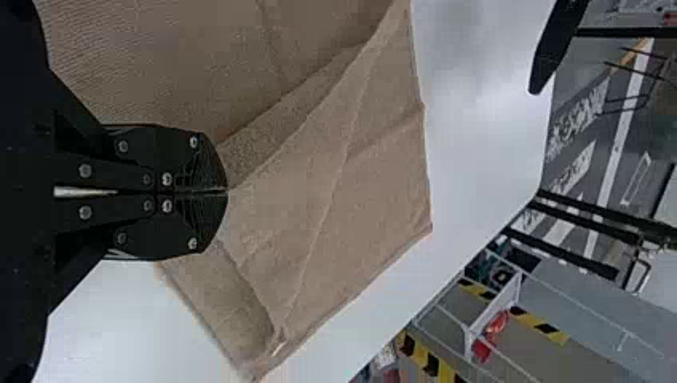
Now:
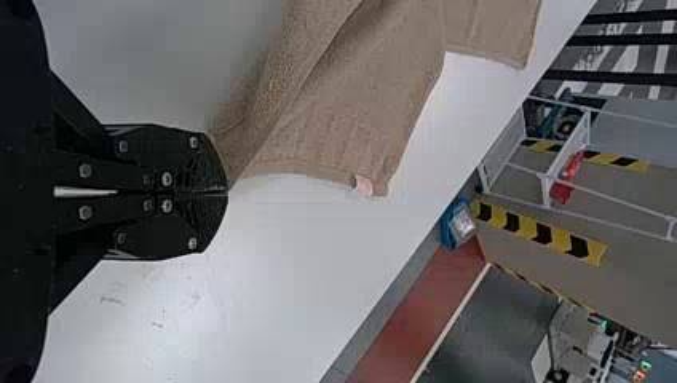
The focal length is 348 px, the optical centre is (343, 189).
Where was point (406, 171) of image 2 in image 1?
out of view
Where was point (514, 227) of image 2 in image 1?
[433, 371]
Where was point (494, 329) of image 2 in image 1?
out of view
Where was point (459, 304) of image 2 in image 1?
out of view
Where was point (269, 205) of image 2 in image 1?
out of view
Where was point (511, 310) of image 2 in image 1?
out of view
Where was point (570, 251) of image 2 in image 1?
out of view
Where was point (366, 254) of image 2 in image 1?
out of view
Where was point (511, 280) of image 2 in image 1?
out of view
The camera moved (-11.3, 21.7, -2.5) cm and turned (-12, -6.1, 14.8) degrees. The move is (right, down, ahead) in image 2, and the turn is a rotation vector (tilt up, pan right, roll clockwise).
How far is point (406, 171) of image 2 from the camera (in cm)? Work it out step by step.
Match in image 1: out of view, so can't triangulate
Depth by eye: about 47.9 cm
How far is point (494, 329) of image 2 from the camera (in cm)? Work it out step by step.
Match in image 1: out of view, so can't triangulate
Depth by eye: about 373.6 cm
